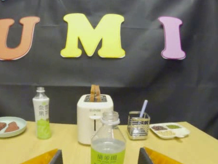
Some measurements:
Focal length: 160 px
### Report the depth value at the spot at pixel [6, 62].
71.5 cm

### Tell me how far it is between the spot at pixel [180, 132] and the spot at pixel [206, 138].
12.5 cm

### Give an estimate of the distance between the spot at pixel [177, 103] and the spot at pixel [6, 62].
99.9 cm

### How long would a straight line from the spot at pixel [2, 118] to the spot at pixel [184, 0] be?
134.0 cm

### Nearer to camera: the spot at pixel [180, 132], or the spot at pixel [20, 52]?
the spot at pixel [180, 132]

